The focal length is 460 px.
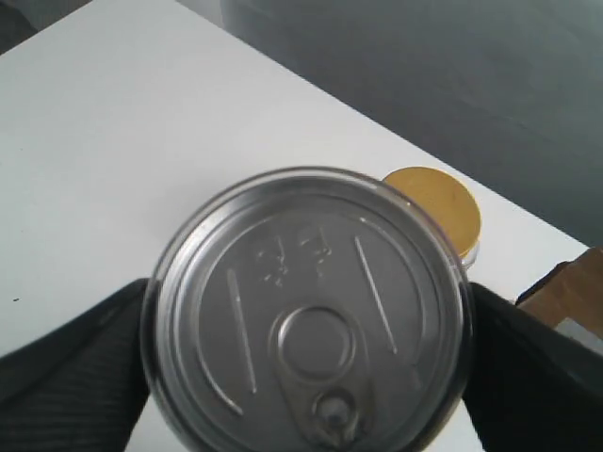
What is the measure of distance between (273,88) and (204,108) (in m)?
0.102

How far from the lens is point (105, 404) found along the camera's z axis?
0.089m

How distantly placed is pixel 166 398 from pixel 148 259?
1.473 ft

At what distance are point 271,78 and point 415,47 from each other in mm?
282

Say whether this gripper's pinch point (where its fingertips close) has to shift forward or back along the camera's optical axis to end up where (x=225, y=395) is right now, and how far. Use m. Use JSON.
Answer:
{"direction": "back", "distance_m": 0.023}

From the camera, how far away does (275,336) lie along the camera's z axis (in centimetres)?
10.1

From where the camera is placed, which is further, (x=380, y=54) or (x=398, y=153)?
(x=380, y=54)

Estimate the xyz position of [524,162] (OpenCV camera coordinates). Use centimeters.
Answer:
(40.9, -8.2, 85.5)

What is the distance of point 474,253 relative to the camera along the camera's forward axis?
40.6 cm

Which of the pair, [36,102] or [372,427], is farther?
[36,102]

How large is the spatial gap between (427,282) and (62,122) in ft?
2.026

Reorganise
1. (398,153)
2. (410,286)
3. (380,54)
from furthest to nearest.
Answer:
(380,54) > (398,153) > (410,286)

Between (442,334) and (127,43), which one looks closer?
(442,334)

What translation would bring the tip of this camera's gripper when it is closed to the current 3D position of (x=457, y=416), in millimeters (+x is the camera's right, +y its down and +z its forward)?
(152, 171, 339)

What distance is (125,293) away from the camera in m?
0.106

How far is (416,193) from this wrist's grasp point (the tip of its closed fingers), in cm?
30.1

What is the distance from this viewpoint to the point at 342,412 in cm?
9.5

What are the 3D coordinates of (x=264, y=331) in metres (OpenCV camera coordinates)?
(-0.008, 0.027, 0.101)

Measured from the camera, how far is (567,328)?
408 mm

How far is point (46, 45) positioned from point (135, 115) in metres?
0.188

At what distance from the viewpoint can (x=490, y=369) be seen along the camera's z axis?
9.8cm

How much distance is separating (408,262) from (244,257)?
37 mm

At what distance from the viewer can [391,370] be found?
9.8 cm

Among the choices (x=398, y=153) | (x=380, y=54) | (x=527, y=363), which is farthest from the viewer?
(x=380, y=54)

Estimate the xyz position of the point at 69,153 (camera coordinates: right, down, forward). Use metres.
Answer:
(-0.288, -0.068, 0.585)

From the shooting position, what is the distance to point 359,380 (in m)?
0.097

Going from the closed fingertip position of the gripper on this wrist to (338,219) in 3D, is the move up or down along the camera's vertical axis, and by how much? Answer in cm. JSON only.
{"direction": "up", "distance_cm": 3.1}
